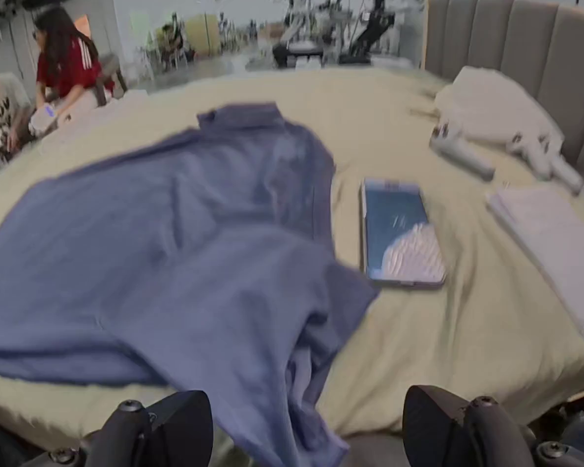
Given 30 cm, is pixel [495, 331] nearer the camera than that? yes
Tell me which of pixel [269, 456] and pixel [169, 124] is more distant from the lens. pixel [169, 124]
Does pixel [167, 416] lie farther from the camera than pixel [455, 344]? no
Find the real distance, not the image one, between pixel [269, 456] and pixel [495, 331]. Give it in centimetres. about 18.6 cm
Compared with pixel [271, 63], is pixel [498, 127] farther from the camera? no
